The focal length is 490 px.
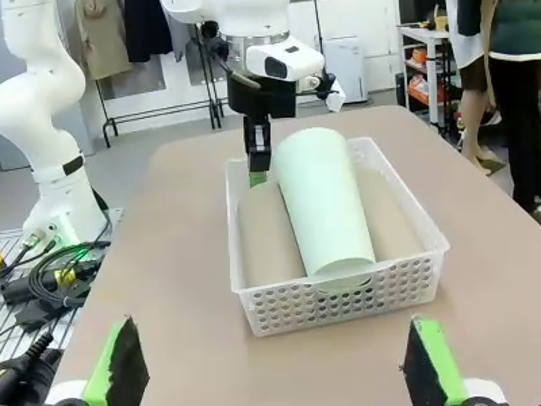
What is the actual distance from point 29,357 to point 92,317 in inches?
7.72

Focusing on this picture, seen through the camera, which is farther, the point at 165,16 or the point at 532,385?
the point at 165,16

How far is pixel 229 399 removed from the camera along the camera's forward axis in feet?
1.38

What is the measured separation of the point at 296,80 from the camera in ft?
1.83

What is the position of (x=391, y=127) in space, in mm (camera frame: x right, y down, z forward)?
(250, -154, 990)

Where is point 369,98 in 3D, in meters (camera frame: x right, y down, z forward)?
(0.872, -0.915, 4.191)

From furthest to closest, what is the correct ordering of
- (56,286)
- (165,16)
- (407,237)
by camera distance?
(165,16) → (56,286) → (407,237)

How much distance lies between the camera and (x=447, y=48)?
2813 millimetres

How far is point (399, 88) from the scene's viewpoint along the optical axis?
12.256 ft

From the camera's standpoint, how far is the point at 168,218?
77.1 centimetres

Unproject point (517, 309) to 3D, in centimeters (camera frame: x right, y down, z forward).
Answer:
(25.2, 11.0, 45.3)

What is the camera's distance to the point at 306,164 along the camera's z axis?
0.51m

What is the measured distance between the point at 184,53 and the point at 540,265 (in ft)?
12.56

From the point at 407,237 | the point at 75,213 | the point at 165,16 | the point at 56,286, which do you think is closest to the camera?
the point at 407,237

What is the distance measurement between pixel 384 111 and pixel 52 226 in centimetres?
77.8

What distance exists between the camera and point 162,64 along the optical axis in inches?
158.70

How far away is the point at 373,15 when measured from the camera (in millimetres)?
3905

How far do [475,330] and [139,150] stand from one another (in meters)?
3.69

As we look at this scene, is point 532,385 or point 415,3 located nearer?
point 532,385

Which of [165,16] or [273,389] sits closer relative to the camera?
[273,389]

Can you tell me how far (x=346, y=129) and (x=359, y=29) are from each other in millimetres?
3261

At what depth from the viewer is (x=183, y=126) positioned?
13.719 ft

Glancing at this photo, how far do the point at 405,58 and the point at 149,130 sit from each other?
2.29 meters
